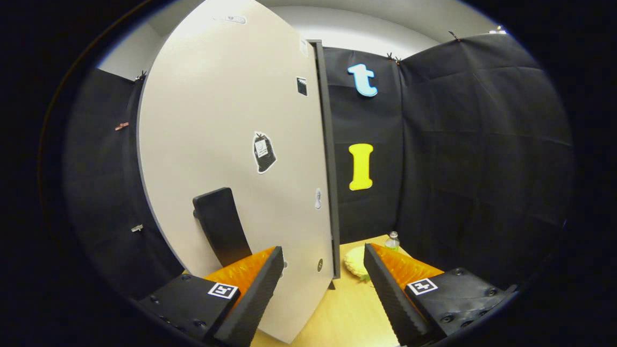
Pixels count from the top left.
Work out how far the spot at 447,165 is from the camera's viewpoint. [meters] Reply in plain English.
The estimated depth of the spot at 447,165 from the camera is 0.711 m.

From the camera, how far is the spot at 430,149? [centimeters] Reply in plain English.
The depth of the spot at 430,149 is 82.0 cm.

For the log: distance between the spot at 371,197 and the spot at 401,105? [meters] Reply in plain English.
Straight-line distance, the spot at 371,197 to the spot at 401,105: 0.705 m.

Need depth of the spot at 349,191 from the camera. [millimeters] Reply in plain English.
From the lens, the spot at 349,191 is about 991 mm away.

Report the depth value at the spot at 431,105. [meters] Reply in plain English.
Along the camera's viewing axis, the spot at 431,105 is 0.740 m out.

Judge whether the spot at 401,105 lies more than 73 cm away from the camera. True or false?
true

